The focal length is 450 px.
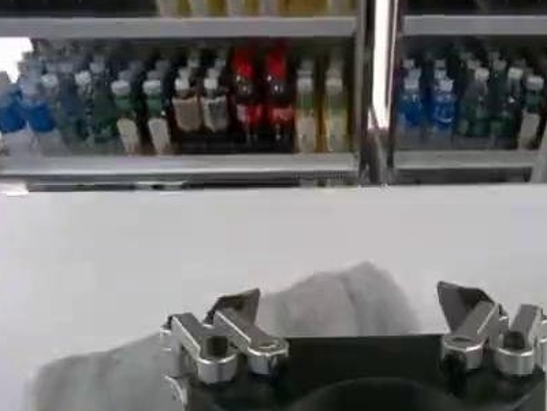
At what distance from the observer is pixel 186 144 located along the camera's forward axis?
3.839 ft

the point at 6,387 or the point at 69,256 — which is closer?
the point at 6,387

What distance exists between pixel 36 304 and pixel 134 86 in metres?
0.96

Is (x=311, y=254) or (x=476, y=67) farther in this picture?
(x=476, y=67)

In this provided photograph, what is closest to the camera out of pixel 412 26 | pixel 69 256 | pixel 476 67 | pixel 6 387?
pixel 6 387

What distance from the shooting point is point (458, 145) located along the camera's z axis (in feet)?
3.58

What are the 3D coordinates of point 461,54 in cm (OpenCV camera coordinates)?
(48.0, -38.8, 109.7)

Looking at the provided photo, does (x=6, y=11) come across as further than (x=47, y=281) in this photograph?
Yes

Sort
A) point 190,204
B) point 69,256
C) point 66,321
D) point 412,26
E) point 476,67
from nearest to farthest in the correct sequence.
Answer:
point 66,321 < point 69,256 < point 190,204 < point 412,26 < point 476,67

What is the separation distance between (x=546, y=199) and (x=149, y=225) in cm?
27.4

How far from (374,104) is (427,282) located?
2.719 feet

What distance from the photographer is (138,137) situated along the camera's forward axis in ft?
3.84

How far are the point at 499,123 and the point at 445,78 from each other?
18.2 cm

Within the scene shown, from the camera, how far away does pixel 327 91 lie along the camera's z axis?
1060 mm

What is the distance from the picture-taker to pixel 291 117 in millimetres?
1096

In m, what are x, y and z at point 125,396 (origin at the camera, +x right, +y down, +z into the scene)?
(-0.065, 0.084, 0.212)

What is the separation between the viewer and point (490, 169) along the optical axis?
105.0cm

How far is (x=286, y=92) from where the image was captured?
3.499ft

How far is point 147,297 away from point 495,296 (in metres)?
0.19

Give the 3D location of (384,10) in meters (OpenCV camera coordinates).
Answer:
(0.224, -0.392, 0.882)

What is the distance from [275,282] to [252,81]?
0.88m

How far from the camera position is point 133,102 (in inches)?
44.78

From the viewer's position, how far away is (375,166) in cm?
108.5
